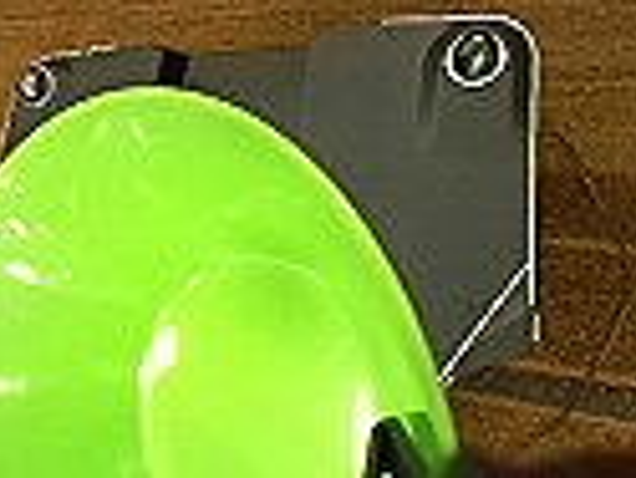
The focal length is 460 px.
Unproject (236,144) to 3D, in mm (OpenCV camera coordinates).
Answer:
(-24, -28, 140)

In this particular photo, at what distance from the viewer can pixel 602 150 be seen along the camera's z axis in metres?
0.63

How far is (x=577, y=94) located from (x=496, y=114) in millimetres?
324

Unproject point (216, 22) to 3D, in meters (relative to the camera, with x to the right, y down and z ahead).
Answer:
(-0.190, -0.406, 0.868)

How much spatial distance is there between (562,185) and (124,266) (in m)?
0.62

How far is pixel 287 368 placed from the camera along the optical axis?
0.16 metres

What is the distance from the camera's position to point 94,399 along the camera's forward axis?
0.605ft

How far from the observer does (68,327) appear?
18.4cm

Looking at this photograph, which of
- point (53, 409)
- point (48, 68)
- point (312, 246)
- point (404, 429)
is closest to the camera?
point (404, 429)

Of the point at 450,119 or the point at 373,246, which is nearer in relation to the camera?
the point at 373,246

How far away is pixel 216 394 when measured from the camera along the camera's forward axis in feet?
0.57

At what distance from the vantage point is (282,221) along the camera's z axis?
6.05 inches

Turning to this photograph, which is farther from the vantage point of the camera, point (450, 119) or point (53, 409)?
point (450, 119)

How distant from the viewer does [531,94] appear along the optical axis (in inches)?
16.07

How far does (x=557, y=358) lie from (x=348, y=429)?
58.3 cm

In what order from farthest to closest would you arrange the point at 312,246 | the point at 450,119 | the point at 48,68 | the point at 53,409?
the point at 48,68, the point at 450,119, the point at 53,409, the point at 312,246

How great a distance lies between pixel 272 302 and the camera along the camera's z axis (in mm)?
169

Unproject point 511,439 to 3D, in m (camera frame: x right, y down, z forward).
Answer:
(0.282, 0.294, 0.660)

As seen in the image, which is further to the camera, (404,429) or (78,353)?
(78,353)

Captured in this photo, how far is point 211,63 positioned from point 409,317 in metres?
0.55

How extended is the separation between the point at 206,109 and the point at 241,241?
0.178 feet

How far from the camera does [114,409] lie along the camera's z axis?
185 millimetres

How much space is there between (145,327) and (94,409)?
0.04 metres
